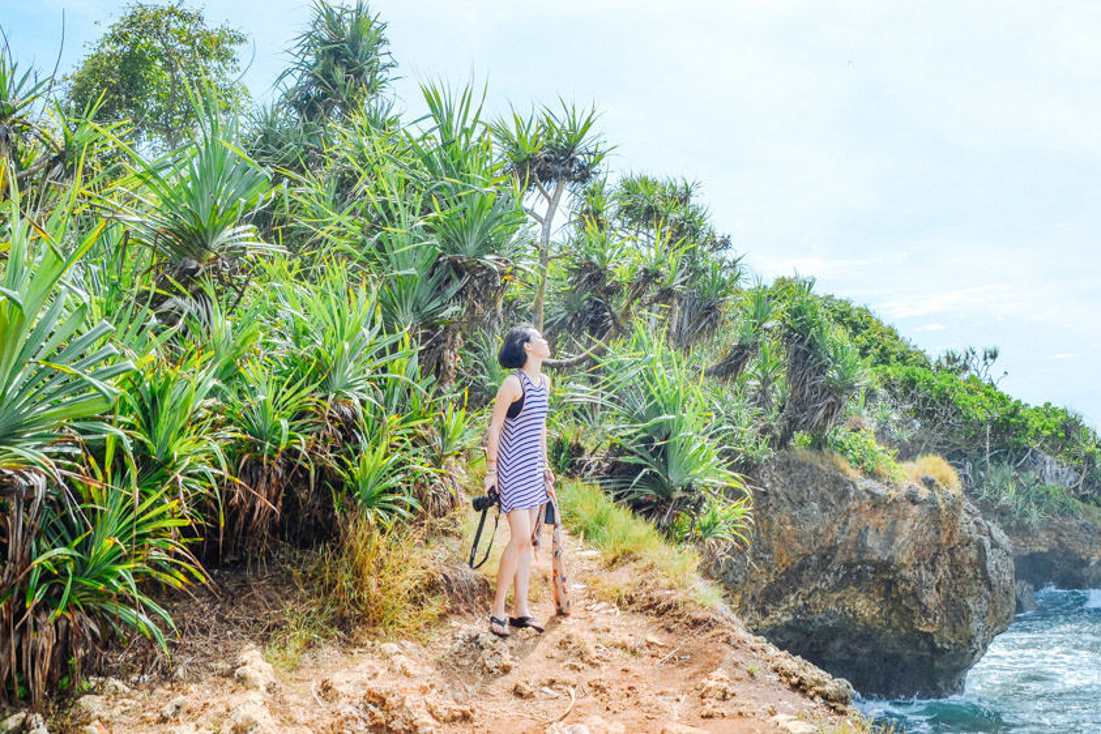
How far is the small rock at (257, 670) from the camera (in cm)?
376.4
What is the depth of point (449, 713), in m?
3.95
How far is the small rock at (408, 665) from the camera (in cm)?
419.9
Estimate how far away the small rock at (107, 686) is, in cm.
348.6
